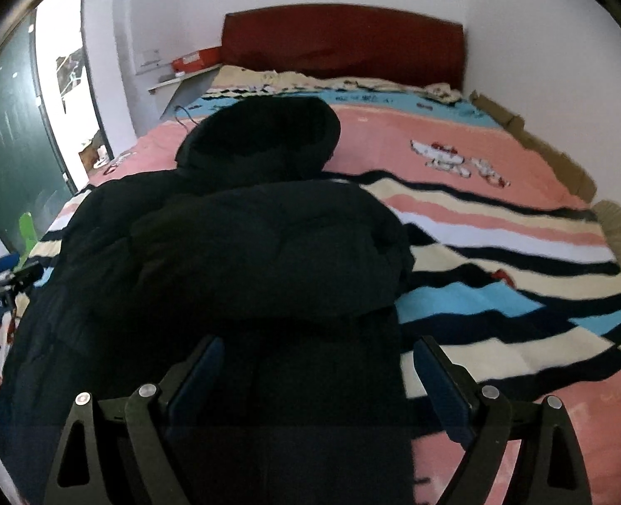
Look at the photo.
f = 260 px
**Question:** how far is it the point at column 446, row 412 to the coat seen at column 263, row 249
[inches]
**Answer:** The distance is about 7.3 inches.

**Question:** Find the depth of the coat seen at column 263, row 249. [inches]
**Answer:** The depth is 8.6 inches.

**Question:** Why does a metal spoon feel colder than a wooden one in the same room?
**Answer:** Metal conducts heat away from your hand faster than wood does.

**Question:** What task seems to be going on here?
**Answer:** Folding a black hooded jacket

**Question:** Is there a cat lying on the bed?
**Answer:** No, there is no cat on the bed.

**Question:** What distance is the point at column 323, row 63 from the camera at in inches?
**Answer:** The point at column 323, row 63 sits about 46.6 inches away.

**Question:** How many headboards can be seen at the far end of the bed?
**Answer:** There is one headboard.

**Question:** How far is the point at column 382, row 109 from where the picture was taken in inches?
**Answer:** 33.3 inches from the camera.

